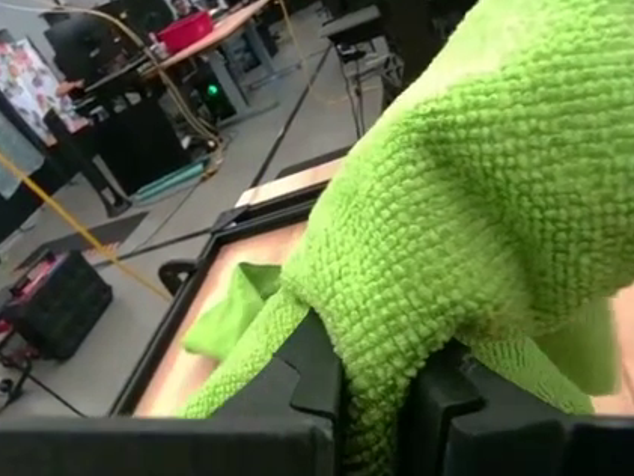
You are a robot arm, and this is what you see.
The estimated depth of the green towel seen at (372,356) from the camera is 7 cm.
Ranking the point at (499,204) and the point at (271,68) by depth, the farther comes out as the point at (271,68).
The distance between the lens and the point at (225,286) is 71 cm.
Relative to the point at (472,64), the point at (164,115) is further back by 422 cm.
